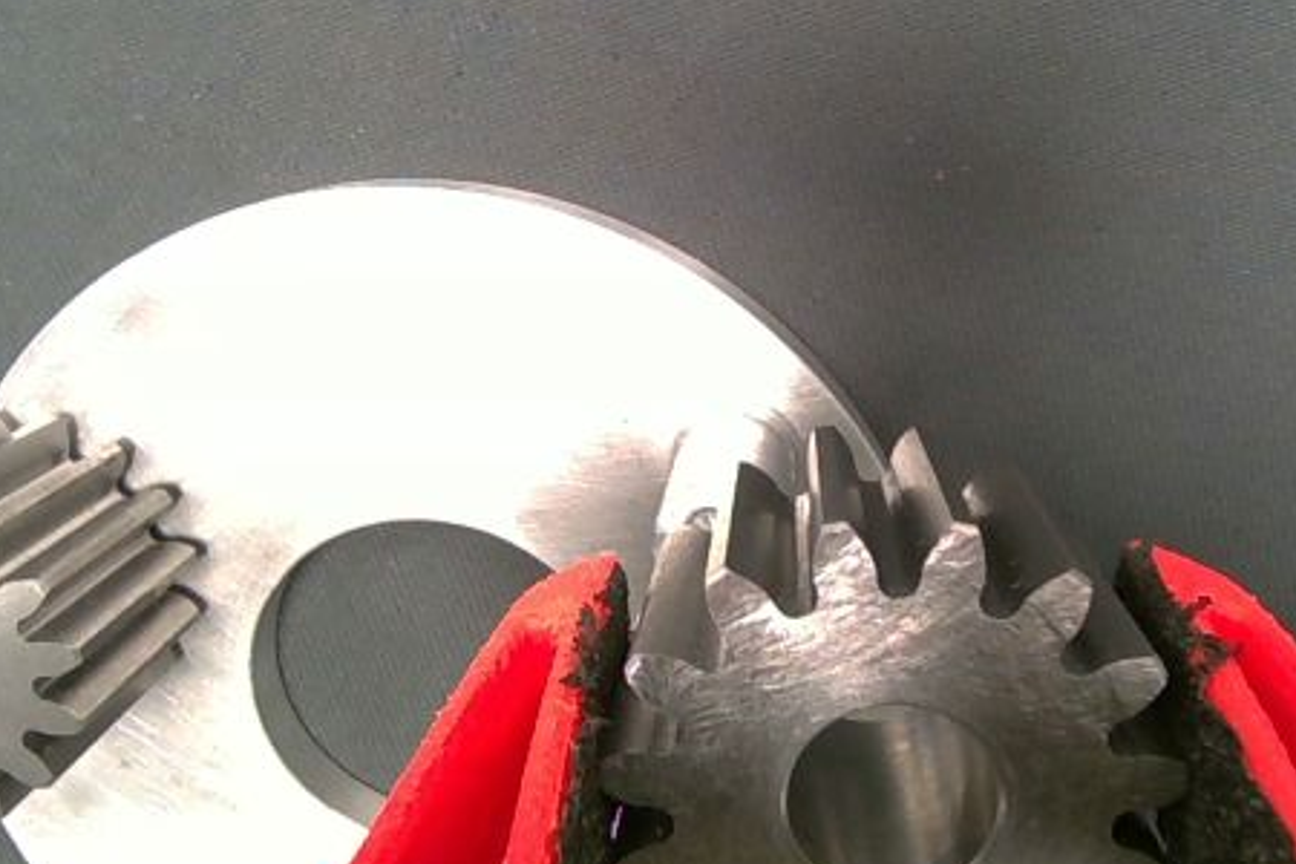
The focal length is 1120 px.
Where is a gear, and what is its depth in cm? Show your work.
Location: (885, 689)
Edges: (623, 714), (1136, 714)
Size in pixels = 1136 - 623 = 513 px
Real size: about 3.6 cm
Distance = focal length * real size / size in pixels = 1120 * 3.6 / 513 = 7.9 cm
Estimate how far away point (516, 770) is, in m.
0.075
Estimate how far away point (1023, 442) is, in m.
0.149
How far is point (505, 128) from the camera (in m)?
0.141
